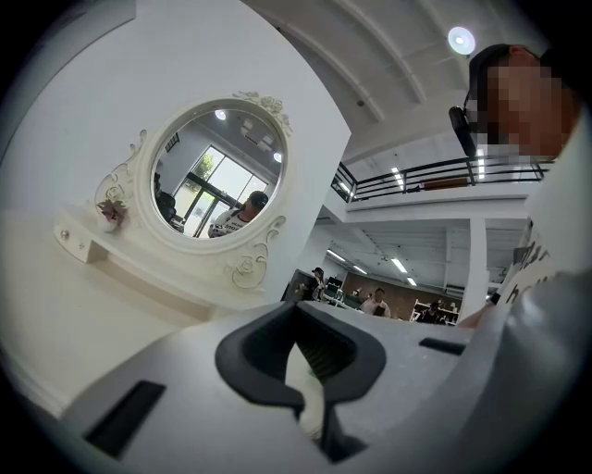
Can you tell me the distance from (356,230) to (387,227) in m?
1.00

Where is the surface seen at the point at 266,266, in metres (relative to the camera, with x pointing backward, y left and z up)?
(-0.501, 0.104, -0.120)

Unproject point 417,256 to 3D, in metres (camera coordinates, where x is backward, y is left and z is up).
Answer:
(-3.193, -3.501, -0.665)

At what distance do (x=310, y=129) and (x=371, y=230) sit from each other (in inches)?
125.73

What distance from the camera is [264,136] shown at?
1.683 ft

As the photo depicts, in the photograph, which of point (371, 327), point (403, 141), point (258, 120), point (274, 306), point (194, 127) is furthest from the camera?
point (403, 141)

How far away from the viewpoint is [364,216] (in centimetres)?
266.1

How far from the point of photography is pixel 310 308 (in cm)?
9.3

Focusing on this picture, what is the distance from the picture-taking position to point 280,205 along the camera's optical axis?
521 mm

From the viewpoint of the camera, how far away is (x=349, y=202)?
10.859 feet

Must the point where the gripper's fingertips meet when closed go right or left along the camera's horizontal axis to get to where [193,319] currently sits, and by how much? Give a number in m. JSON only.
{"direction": "left", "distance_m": 0.280}

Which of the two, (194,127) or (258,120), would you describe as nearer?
(194,127)

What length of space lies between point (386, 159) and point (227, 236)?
521.8 cm

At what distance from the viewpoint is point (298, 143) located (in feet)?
1.83

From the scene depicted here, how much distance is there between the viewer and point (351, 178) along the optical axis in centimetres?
344.5

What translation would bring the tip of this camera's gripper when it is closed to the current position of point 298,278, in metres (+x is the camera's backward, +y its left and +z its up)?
(-3.847, -0.086, -1.252)

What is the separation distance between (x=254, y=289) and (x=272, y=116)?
0.70 meters

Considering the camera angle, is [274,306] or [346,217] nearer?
[274,306]

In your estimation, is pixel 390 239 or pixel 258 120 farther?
pixel 390 239

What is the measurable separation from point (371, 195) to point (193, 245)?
3.65 metres

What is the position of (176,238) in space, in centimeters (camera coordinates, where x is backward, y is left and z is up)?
(-34.0, 35.4, -1.4)

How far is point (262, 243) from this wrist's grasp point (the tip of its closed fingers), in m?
0.40

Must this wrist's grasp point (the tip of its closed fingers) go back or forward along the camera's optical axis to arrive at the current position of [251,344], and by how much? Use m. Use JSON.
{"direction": "back", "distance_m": 0.052}

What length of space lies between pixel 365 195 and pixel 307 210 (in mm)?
3361

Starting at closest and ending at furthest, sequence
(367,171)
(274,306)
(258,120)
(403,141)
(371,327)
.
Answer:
(371,327) → (274,306) → (258,120) → (403,141) → (367,171)

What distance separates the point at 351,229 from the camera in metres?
3.39

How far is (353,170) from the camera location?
439.0cm
